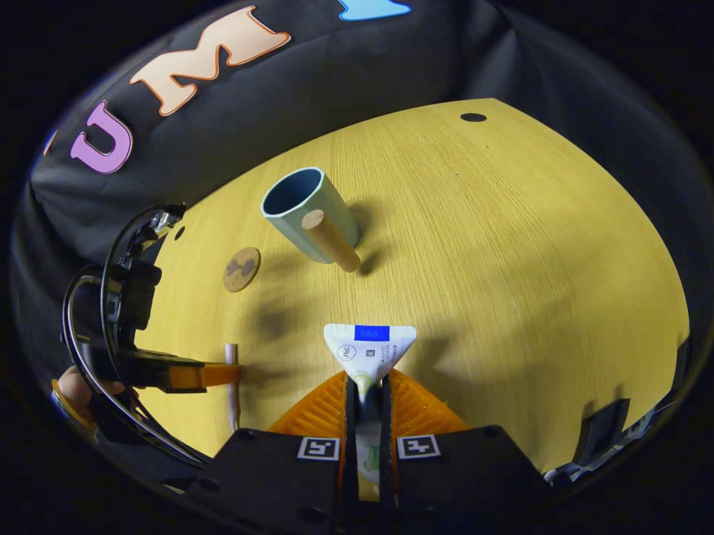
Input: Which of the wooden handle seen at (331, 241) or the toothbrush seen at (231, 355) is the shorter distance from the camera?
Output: the wooden handle
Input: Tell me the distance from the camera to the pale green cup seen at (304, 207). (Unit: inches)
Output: 6.7 in
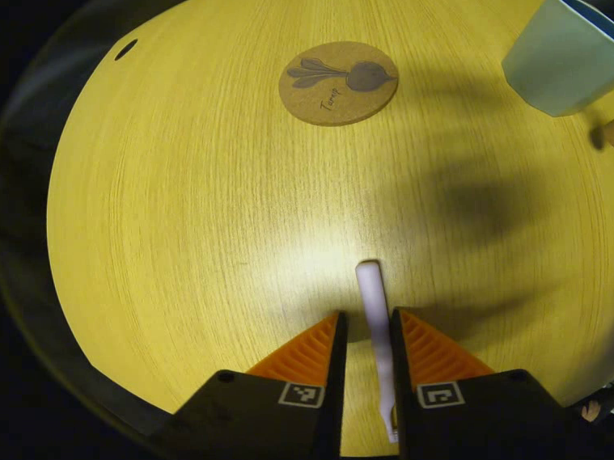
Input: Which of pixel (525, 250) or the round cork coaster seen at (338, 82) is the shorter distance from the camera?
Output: pixel (525, 250)
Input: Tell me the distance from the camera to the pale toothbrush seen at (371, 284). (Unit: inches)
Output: 5.1 in
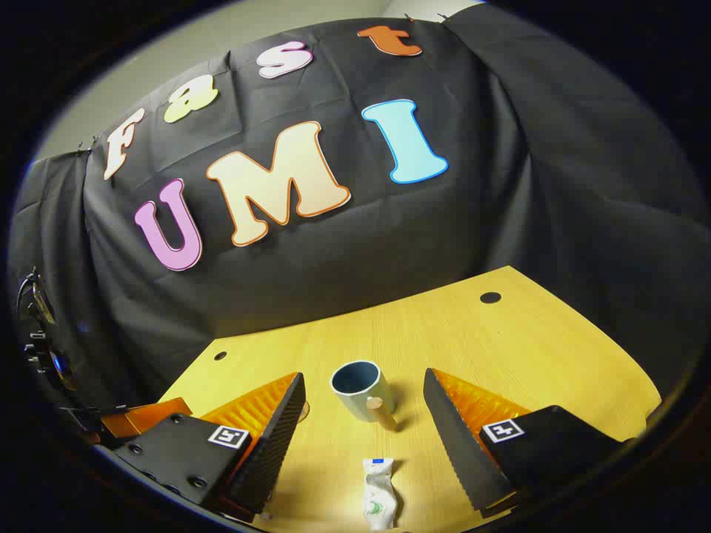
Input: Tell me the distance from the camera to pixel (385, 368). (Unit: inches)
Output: 16.3 in
